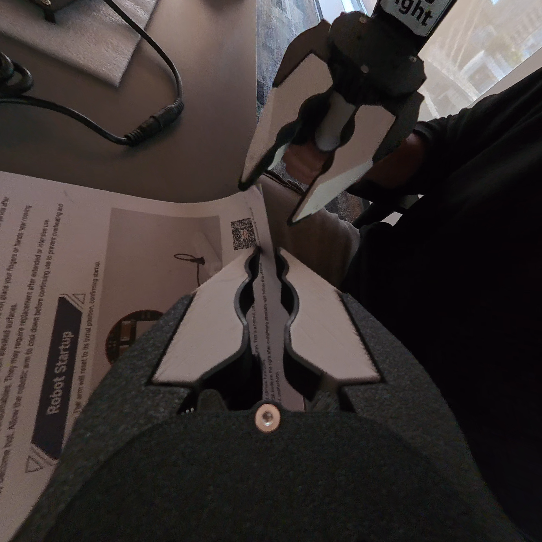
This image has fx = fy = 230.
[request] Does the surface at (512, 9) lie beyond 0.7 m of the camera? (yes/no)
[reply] Yes
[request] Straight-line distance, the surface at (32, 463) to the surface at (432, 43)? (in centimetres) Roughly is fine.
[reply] 257 cm
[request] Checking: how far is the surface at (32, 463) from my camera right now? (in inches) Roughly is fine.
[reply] 4 in
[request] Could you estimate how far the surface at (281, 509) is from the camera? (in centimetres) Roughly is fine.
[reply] 4 cm
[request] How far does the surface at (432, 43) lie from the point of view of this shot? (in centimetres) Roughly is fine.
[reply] 160 cm
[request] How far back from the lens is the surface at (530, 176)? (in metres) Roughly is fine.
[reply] 0.21 m
